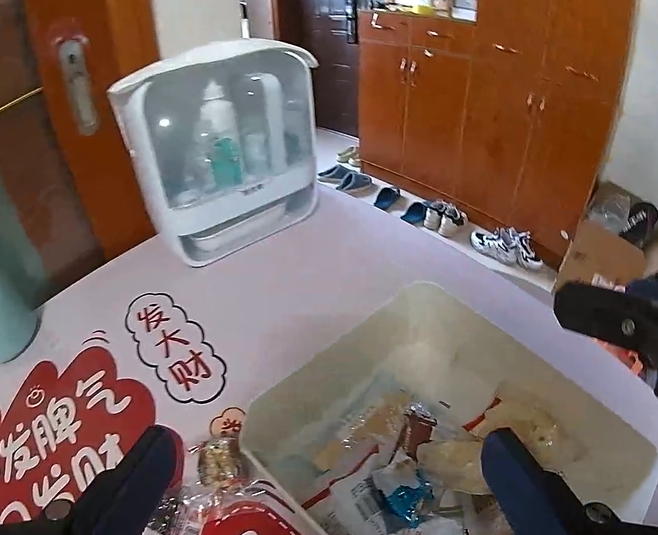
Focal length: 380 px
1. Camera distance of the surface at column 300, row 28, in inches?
103.7 in
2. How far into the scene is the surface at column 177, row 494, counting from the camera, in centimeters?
27.6 cm
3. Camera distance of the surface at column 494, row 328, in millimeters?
321 mm
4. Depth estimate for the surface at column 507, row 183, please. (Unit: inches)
63.6 in
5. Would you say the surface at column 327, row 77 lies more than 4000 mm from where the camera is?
No
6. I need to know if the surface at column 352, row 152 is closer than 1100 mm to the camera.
No
